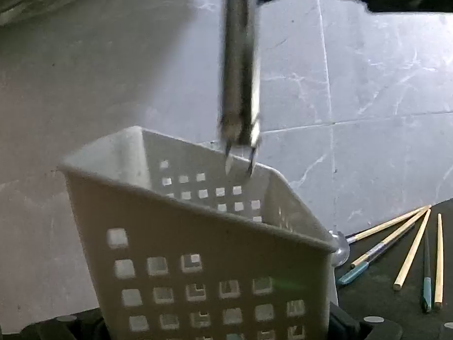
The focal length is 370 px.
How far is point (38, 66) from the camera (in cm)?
27.5
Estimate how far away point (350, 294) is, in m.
0.32
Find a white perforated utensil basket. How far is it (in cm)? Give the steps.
Pixel: (212, 271)
Edges: (88, 264), (329, 264)
Apparent span = 329 - 88 = 241 px
Physical span ~ 6.7 cm
Distance = focal length * physical span / apparent span = 370 * 6.7 / 241 = 10.3 cm
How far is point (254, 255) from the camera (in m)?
0.10
